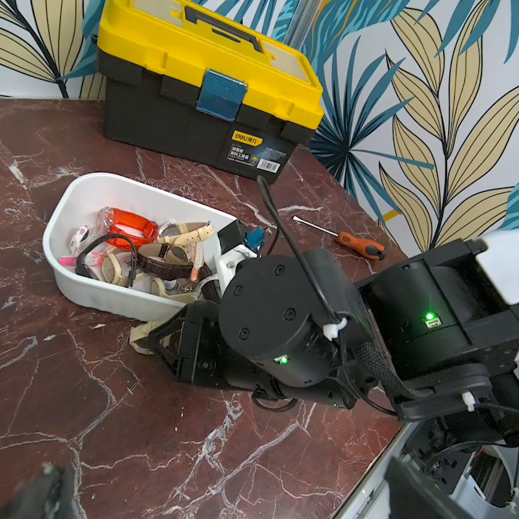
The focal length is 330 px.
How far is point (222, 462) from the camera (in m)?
0.34
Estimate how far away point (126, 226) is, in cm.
41.7
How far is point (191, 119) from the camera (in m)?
0.54
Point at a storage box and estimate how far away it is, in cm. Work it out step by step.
Pixel: (214, 94)
Edge pixels: (98, 55), (321, 118)
Size in the image = sqrt((321 - 98)**2 + (118 - 55)**2) = 232 px
Real size ~ 34.9 cm
Depth = focal length * real size / size in the image = 330 * 34.9 / 232 = 49.6 cm
